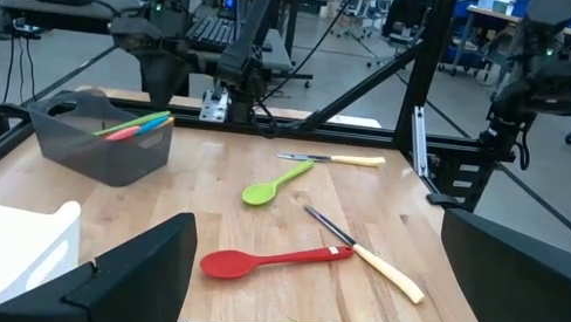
### How far off is the spot at pixel (110, 74) from whoever took this picture (metres)?
3.33

### How far off is the spot at pixel (254, 2) from whoever took this picture (metres)?
0.70

### How far off is the spot at pixel (163, 149) from whoever took this picture (metres)?
0.60

### How far off is the spot at pixel (101, 59) from whoever took this picture (metres)?
3.65

